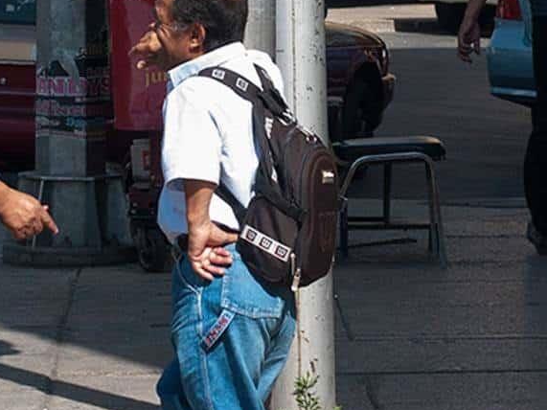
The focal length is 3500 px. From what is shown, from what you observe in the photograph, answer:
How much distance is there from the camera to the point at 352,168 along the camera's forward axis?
16.6 metres

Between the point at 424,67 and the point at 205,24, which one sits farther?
the point at 424,67

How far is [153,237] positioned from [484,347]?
3248mm

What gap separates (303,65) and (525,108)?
60.5 ft

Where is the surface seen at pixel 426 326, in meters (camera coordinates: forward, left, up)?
(14.19, -0.62, -0.49)

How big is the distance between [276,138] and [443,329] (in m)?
5.24

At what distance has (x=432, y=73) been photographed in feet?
110

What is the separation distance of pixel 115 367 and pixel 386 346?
1103 millimetres

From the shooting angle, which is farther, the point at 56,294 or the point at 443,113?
the point at 443,113

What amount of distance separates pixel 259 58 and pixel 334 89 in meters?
13.5

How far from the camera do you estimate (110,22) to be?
1604 cm

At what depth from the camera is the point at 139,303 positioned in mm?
15407

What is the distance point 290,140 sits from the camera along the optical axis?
8.93 m

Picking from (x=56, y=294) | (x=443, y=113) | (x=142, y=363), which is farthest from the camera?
(x=443, y=113)

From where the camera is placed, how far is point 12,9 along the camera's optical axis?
21.8m

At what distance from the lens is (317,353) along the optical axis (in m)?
10.7

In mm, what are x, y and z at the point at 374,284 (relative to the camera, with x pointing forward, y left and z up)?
(15786, -454, -361)

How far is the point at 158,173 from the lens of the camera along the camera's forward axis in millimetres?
16135

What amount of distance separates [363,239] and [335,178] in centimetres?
896

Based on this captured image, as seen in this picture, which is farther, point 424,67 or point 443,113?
point 424,67

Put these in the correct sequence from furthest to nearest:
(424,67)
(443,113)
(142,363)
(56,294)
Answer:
(424,67) > (443,113) > (56,294) > (142,363)

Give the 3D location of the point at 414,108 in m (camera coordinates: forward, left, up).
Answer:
(28.81, -1.16, 0.79)

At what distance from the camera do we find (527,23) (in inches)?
887
